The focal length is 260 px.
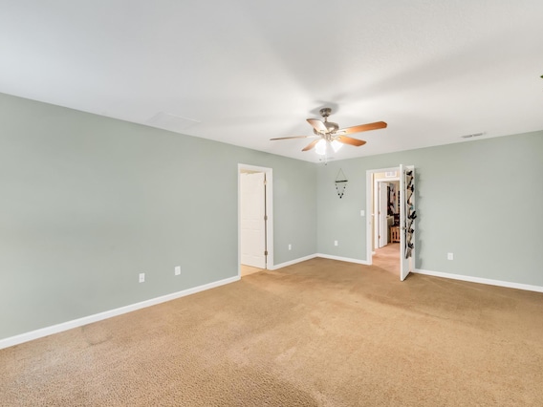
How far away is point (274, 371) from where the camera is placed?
7.12 feet

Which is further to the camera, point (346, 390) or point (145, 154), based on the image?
point (145, 154)

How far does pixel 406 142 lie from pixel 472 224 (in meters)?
1.83

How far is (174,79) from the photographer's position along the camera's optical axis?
2.31 m

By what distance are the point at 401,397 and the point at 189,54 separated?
2.91m

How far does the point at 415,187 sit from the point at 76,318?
576cm

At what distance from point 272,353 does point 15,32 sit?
3.09 metres

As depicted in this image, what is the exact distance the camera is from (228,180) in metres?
4.60

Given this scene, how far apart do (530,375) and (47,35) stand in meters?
4.32

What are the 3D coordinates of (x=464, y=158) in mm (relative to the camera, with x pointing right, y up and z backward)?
(3412, 805, -4724)

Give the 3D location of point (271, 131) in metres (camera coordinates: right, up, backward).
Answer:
(0.00, 1.06, -3.85)

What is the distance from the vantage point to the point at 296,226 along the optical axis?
20.0ft

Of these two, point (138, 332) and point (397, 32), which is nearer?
point (397, 32)

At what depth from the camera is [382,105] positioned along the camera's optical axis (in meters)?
2.93

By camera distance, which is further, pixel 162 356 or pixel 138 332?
pixel 138 332

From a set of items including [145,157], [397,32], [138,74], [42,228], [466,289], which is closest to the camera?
[397,32]

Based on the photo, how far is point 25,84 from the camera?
7.74 ft

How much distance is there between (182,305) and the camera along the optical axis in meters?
3.57

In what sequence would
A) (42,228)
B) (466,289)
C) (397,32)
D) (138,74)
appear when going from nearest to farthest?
1. (397,32)
2. (138,74)
3. (42,228)
4. (466,289)

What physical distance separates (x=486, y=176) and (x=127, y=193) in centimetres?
564

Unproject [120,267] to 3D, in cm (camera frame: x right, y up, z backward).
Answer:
(-193, -83, -331)

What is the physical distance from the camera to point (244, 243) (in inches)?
232

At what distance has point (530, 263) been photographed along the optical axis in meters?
4.18
